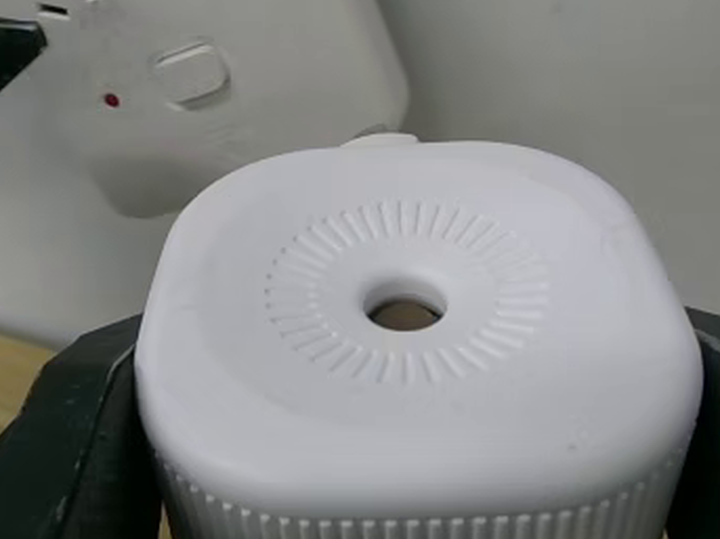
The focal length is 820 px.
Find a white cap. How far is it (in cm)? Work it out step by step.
Location: (418, 519)
Endpoints: (145, 426), (691, 426)
Span in the image = 691 - 145 = 546 px
True span ≈ 4.8 cm
Distance from the camera = focal length × true span / span in the image = 820 × 4.8 / 546 = 7.2 cm
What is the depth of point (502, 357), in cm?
7.7
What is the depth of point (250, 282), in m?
0.086
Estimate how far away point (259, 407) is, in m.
0.072
